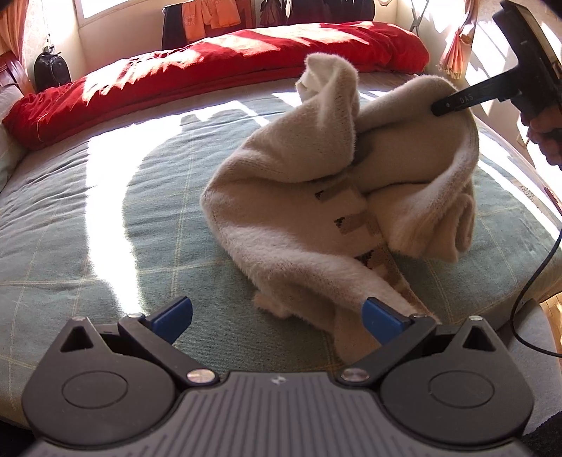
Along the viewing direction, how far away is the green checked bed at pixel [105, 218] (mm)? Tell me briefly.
Around 376mm.
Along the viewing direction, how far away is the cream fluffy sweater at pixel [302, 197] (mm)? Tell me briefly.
Around 295mm.
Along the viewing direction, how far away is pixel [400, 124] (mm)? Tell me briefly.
Around 268mm.
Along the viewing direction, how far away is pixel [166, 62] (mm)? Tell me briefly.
Around 680mm.
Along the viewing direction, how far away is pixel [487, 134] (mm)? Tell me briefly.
Around 556mm.
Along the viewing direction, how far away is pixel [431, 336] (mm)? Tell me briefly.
Around 77mm.
